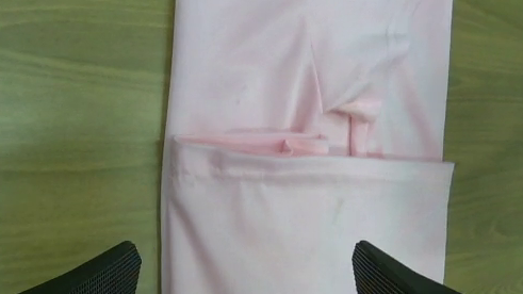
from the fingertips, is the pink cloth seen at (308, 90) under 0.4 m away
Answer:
yes
